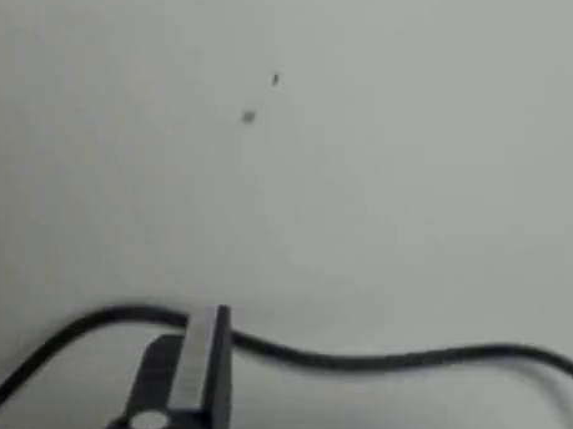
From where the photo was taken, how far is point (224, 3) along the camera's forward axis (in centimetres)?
30.0

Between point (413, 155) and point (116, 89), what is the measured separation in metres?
0.122

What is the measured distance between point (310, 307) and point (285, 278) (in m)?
0.022

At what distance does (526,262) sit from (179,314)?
0.162 metres

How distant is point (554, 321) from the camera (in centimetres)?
42.5

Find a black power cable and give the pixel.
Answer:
(366, 362)

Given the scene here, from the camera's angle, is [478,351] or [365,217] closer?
[365,217]

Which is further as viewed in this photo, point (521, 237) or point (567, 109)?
point (521, 237)

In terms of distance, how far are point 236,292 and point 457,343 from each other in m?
0.120

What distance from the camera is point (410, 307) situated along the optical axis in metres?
0.403

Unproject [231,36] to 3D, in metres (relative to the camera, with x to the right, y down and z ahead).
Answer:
(-0.020, -0.064, 0.308)

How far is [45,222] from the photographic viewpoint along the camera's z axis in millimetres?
342

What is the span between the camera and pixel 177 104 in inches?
12.63

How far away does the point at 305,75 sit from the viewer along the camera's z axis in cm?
32.2

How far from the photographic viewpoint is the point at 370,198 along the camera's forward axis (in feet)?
1.188

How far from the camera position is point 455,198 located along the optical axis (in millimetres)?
369

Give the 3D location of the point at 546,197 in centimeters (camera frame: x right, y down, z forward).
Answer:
(11.5, -0.7, 37.6)
